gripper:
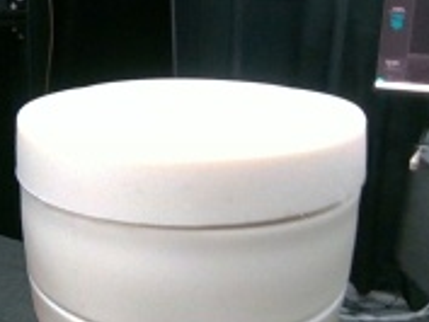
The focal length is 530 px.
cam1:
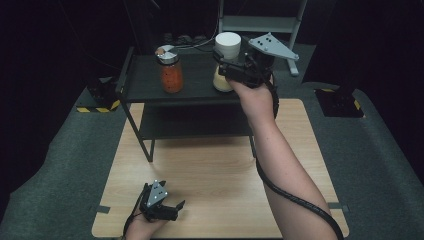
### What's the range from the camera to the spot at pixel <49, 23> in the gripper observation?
1.18 m

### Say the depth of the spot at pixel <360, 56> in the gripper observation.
2.34 m

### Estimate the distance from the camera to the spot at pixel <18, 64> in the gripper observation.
1.23 m

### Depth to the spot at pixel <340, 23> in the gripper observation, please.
2.34 m

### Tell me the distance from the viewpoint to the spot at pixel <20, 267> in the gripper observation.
0.30 m

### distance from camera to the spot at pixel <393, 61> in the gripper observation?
2.02 m

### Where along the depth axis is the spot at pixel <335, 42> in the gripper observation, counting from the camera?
2.37 m

